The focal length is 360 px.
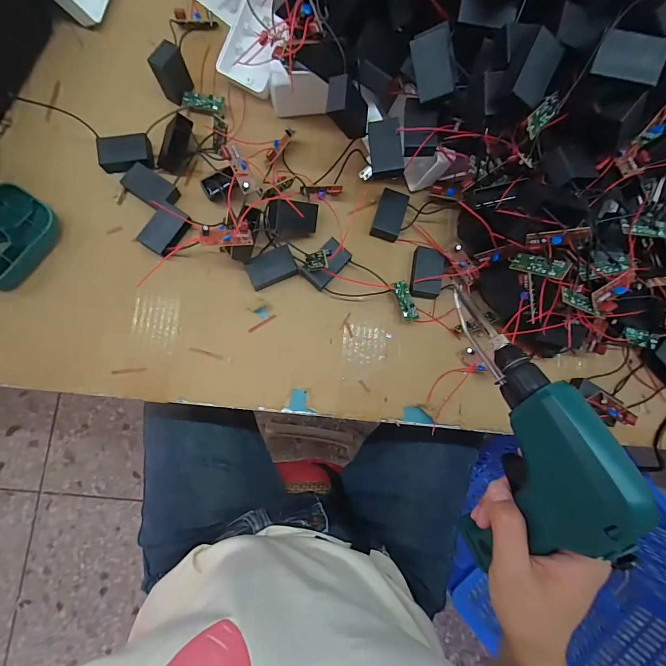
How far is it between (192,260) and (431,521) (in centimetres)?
44.3

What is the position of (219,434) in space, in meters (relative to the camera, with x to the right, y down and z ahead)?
(-0.156, 0.139, 0.500)

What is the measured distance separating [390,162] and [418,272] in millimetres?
109

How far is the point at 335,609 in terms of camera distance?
0.27m

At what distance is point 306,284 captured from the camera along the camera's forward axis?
37.8cm

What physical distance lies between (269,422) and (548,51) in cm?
93.1

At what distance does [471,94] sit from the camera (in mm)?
308

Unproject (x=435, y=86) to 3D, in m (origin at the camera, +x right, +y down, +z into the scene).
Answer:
(0.087, -0.210, 0.310)

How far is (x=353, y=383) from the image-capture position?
1.203 ft

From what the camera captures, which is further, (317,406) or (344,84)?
(317,406)

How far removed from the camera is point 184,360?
359mm

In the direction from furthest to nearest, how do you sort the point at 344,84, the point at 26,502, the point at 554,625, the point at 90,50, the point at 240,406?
1. the point at 26,502
2. the point at 90,50
3. the point at 240,406
4. the point at 344,84
5. the point at 554,625

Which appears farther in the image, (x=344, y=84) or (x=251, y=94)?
(x=251, y=94)

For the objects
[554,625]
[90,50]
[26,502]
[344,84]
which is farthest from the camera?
[26,502]

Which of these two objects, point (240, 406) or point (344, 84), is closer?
point (344, 84)

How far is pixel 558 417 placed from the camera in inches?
8.28

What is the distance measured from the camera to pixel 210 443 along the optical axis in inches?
19.32

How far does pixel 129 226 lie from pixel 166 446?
27.0cm

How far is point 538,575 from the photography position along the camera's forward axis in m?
0.23

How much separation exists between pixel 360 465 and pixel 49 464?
96.5 cm

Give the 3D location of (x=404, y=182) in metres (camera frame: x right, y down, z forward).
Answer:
(0.078, -0.164, 0.397)

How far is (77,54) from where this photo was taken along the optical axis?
0.39 metres

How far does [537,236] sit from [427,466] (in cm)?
33.0
